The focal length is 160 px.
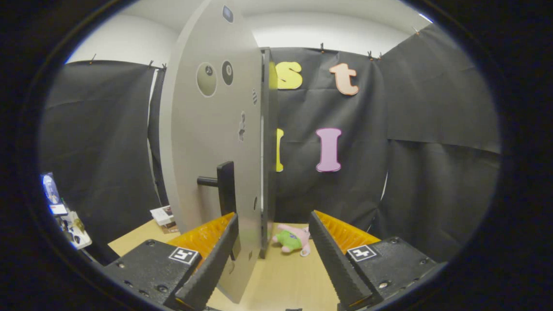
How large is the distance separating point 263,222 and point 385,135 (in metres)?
0.950

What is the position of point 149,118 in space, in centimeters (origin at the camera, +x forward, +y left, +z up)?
(100.7, 107.8, 37.1)

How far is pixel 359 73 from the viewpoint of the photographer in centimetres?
83.6

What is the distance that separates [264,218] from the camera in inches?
20.05

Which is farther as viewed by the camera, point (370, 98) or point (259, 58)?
point (370, 98)

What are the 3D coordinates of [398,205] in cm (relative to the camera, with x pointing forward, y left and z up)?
(72.5, -76.7, -34.9)

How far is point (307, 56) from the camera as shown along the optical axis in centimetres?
85.9

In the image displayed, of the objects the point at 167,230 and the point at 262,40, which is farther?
the point at 262,40

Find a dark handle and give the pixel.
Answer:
[222,186]

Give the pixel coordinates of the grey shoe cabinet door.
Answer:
[210,137]

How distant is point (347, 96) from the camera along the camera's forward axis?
2.874 feet

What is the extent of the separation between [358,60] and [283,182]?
1.121 m

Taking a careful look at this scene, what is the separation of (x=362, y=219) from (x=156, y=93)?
2.053 m

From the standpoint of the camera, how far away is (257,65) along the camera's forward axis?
0.371 m

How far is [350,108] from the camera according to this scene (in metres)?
0.885

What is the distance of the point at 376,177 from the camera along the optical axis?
92.3 centimetres

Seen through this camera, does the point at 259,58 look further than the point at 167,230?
No

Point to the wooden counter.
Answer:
(288, 282)

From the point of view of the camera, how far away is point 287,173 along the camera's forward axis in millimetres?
986

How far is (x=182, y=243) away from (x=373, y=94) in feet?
3.873
